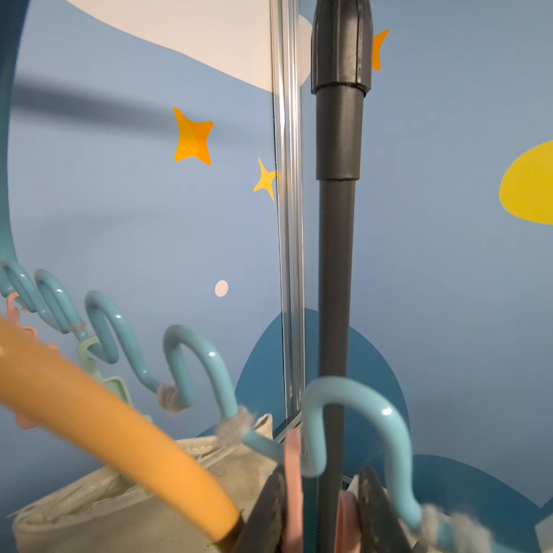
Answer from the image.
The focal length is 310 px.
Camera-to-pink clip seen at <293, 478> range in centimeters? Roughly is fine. 8 centimeters
